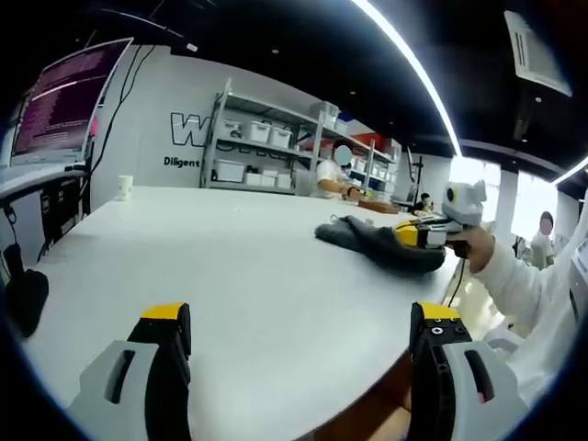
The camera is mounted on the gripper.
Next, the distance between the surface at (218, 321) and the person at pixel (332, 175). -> Best guess: 6.6 ft.
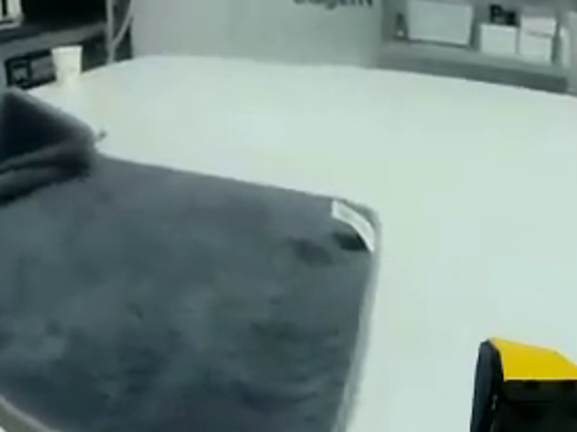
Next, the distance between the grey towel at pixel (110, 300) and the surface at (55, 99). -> Best guess: 2.2 ft.
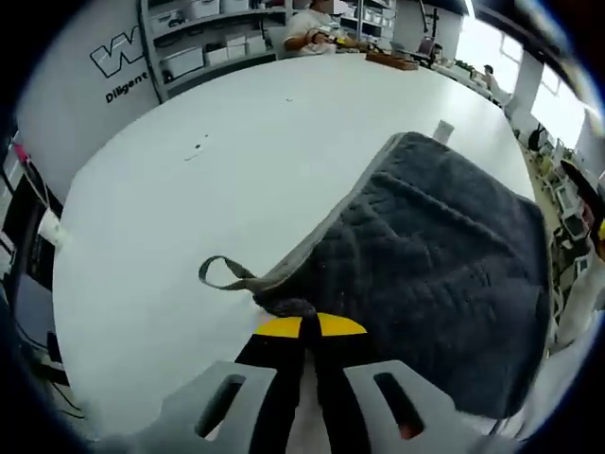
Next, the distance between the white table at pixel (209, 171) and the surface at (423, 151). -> Best guess: 1.0 ft.
